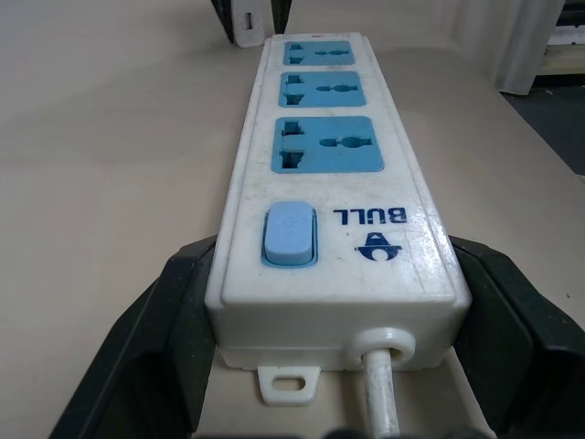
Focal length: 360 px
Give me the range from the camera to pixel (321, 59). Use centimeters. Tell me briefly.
From the viewpoint of this photo, pixel (321, 59) is 16.5 cm away.
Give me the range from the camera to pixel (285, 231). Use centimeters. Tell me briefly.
From the viewpoint of this photo, pixel (285, 231) is 8.2 cm away.
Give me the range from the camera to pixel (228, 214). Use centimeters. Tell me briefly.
From the viewpoint of this photo, pixel (228, 214) is 9.3 cm away.
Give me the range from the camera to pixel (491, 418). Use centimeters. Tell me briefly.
From the viewpoint of this photo, pixel (491, 418) is 6.7 cm away.
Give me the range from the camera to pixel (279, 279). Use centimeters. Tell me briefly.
From the viewpoint of this photo, pixel (279, 279) is 7.7 cm away.
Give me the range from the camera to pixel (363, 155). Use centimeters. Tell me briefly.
From the viewpoint of this photo, pixel (363, 155) is 10.8 cm away.
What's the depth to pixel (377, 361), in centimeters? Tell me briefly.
From the viewpoint of this photo, pixel (377, 361) is 8.0 cm away.
